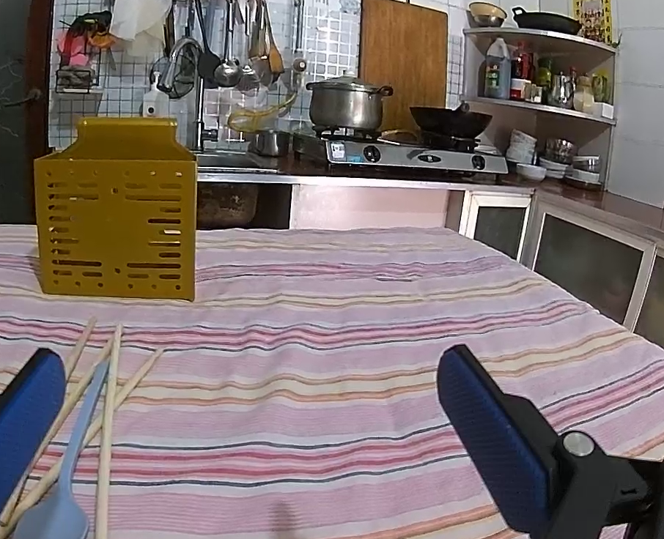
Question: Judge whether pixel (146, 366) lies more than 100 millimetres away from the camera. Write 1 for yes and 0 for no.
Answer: 1

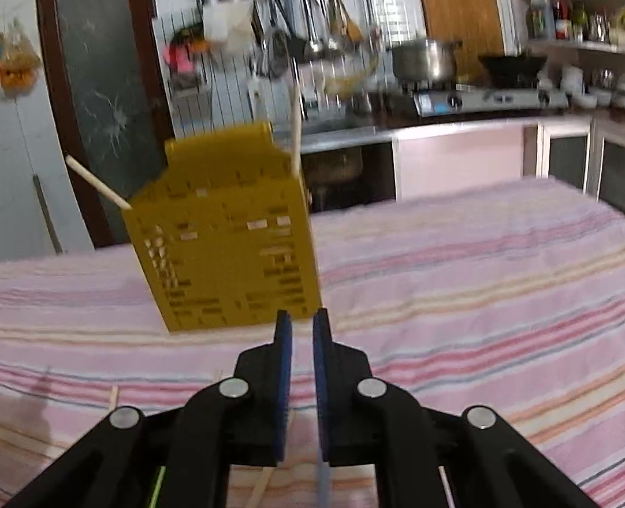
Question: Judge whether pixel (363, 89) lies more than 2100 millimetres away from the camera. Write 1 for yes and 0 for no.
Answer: 0

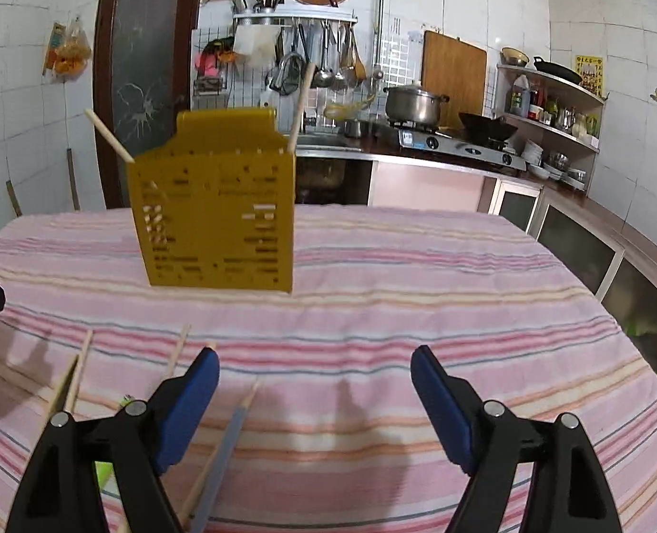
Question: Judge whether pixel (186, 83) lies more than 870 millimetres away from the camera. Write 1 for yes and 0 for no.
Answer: 1

